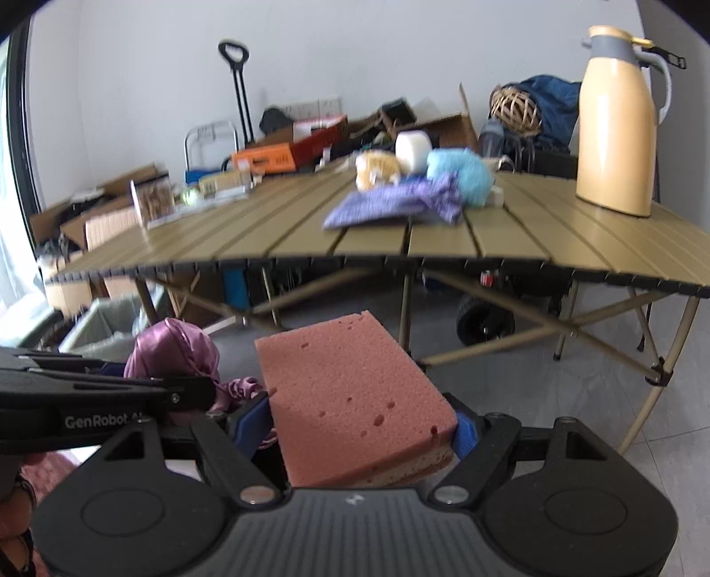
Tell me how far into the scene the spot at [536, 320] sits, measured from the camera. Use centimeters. 32.2
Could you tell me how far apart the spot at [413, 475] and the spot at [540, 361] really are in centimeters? 87.0
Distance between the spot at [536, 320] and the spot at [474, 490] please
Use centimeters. 31.6
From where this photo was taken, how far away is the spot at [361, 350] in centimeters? 14.9
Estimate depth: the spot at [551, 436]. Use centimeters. 7.6
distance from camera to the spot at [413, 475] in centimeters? 11.1
